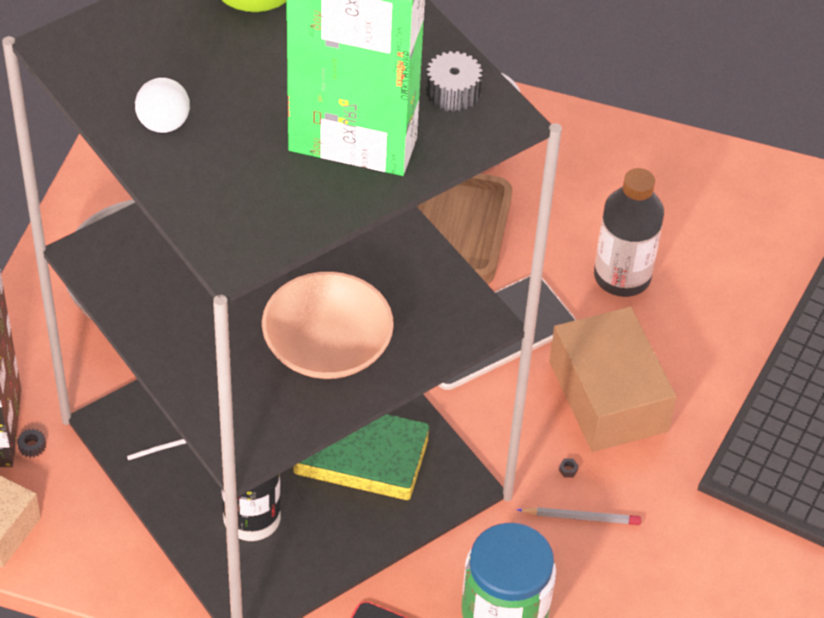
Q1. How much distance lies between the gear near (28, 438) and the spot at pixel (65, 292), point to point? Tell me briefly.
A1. Just about 0.18 meters.

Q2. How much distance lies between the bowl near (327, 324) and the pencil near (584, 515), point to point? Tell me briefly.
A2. Just about 0.35 meters.

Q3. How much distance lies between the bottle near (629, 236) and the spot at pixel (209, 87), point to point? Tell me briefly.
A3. Just about 0.60 meters.

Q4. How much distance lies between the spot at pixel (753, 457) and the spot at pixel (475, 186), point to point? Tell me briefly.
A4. Just about 0.43 meters.

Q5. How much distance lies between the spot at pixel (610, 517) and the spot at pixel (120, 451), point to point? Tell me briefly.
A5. Just about 0.46 meters.

